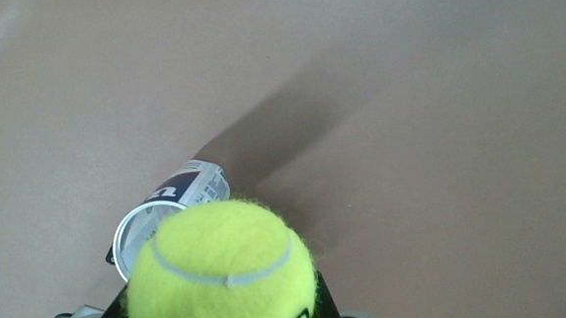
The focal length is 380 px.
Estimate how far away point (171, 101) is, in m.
0.465
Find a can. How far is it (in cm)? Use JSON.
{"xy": [201, 181], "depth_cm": 40.8}
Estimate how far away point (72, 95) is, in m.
0.471
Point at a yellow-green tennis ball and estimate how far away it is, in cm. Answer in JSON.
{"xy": [222, 284], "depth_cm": 11.0}
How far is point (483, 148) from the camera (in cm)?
44.6
